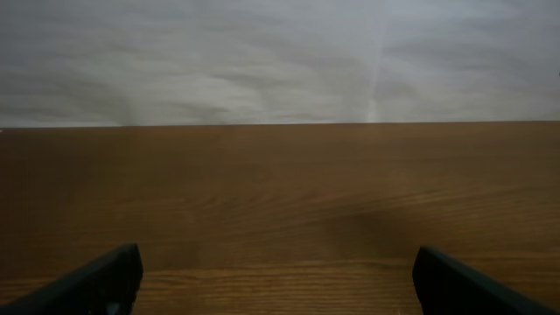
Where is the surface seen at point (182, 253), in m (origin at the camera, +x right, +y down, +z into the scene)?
(-0.105, 0.109, 0.324)

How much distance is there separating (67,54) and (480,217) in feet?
2.508

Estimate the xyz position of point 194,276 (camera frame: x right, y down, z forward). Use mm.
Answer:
(-83, 124, 296)

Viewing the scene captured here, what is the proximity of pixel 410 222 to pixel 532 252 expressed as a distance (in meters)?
0.131

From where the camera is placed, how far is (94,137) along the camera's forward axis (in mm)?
588

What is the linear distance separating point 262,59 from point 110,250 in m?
0.438

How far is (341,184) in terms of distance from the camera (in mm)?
446

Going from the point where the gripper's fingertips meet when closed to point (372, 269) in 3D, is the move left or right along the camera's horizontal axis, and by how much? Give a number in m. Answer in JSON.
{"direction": "right", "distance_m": 0.106}

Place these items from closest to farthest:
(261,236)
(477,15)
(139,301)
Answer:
(139,301)
(261,236)
(477,15)

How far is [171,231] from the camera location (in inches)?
13.91

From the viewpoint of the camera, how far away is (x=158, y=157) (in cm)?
51.5

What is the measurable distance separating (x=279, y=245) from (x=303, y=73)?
0.395 meters

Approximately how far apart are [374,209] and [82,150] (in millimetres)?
531

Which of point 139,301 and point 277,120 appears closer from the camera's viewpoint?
point 139,301

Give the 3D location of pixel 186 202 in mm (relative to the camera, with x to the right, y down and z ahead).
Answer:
(-124, 63, 403)

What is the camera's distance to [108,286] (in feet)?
0.275

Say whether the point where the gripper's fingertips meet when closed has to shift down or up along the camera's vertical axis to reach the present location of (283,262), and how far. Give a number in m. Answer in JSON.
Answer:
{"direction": "down", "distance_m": 0.080}

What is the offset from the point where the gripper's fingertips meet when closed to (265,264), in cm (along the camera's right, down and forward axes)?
(-0.9, 8.1, 21.4)

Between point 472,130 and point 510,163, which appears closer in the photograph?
point 510,163

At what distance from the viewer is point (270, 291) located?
28.1 centimetres

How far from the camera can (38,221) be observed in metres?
0.366

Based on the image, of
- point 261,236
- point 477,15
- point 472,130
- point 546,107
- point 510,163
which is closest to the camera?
point 261,236

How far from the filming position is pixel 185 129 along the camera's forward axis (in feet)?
2.047

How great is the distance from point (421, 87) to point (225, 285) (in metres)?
0.592

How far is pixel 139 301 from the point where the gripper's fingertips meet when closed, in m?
0.241

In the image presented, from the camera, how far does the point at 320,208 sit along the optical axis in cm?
39.5

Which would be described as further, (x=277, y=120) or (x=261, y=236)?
(x=277, y=120)
